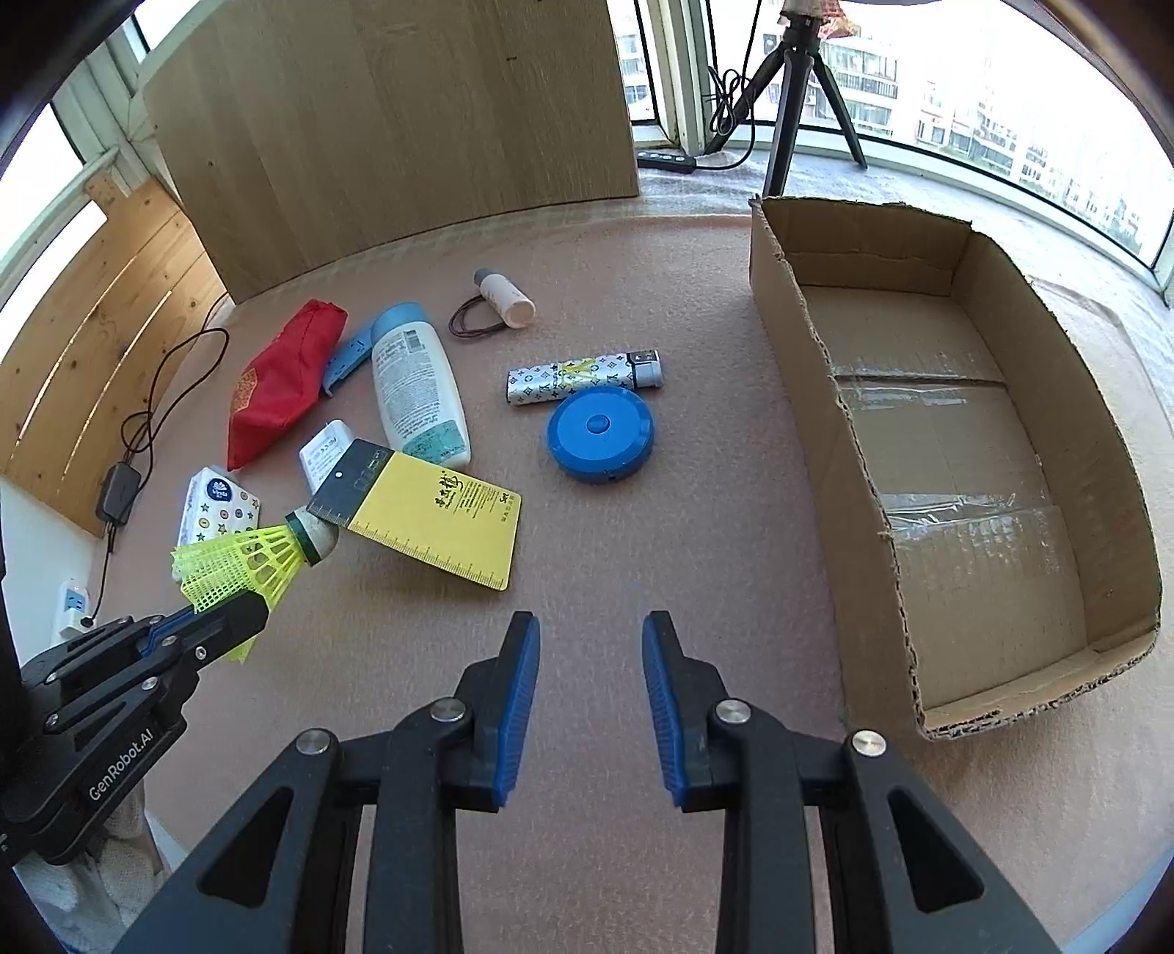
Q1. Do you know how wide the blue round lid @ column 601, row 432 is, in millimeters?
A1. 48 mm

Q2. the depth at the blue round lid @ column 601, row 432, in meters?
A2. 0.202 m

